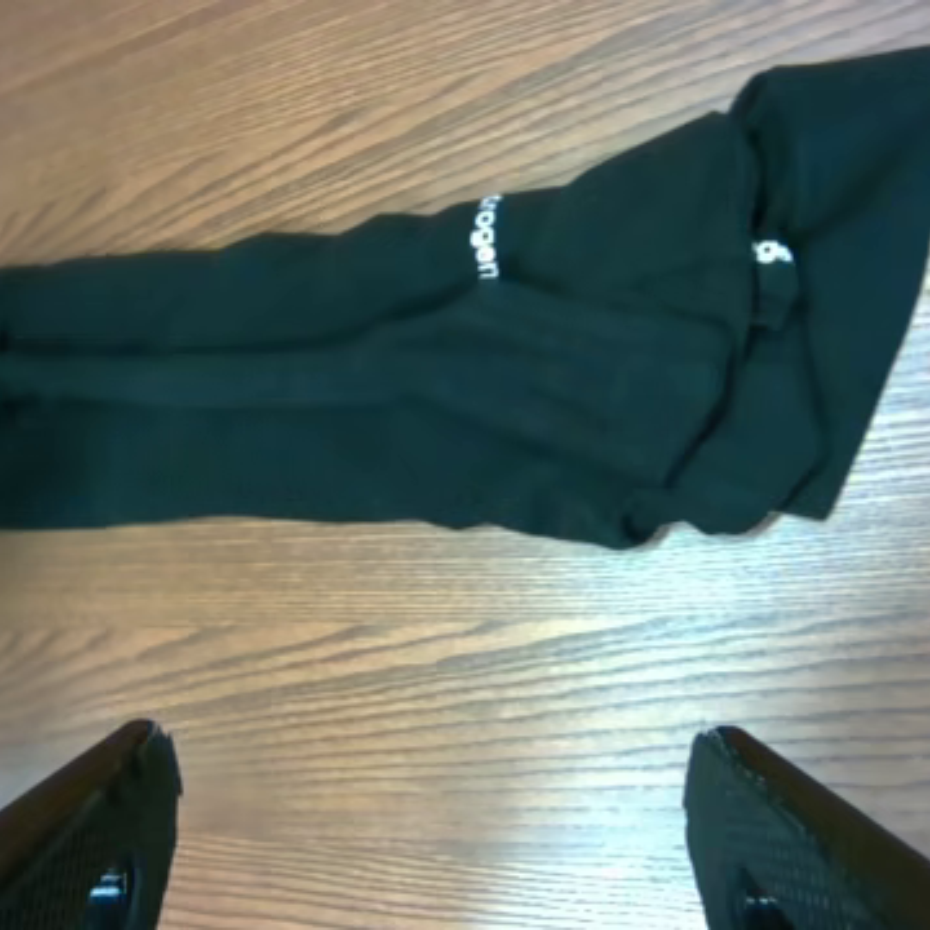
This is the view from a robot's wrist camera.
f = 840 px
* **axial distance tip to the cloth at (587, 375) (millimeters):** 267
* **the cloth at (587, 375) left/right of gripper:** right
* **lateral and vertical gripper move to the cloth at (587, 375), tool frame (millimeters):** 65 right, 43 down
